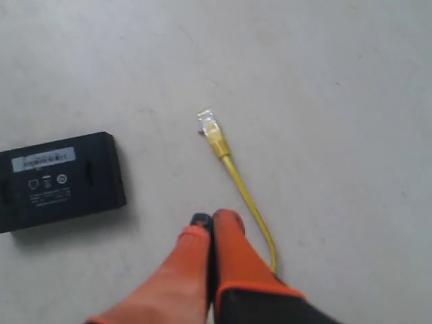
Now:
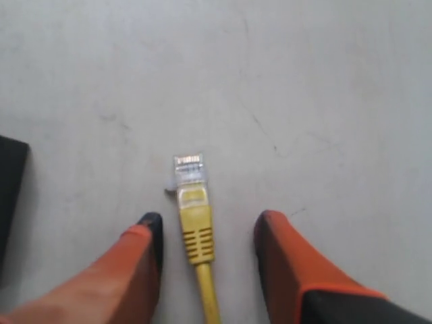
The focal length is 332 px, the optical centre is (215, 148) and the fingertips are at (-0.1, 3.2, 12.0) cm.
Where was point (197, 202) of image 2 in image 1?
[213, 129]
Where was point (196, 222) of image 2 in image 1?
[215, 138]
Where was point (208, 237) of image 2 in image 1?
[222, 143]
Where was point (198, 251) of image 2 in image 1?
[220, 150]
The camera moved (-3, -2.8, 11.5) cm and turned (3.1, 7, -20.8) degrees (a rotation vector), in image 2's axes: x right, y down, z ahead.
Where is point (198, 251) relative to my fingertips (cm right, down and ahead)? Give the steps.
In image 1: (220, 150)
Lens distortion: small
Corrected for the turn = (220, 150) rotated by (-3.1, -7, 20.8) degrees = (176, 162)
Disparity in y = 162 - 251 = -89 px
Pixels from centre = 162 - 148 = 14 px
Depth = (focal length * move down - pixels from centre * move ahead) / disparity = (332 * (-2.8) - 14 * 11.5) / (-89) = (-929.6 - 161) / (-89) = -1090.6 / (-89) = 12.3 cm
Right of the camera = (x - centre x) * depth / focal length = (198 - 215) * 12.3 / 332 = -0.6 cm
Down from the camera = (y - centre y) * depth / focal length = (251 - 148) * 12.3 / 332 = 3.8 cm
Offset = (right, down, depth) - fingertips = (-0.6, 3.8, 12.3) - (-0.1, 3.2, 12.0) = (-0.5, 0.6, 0.3) cm
Between the fingers? yes
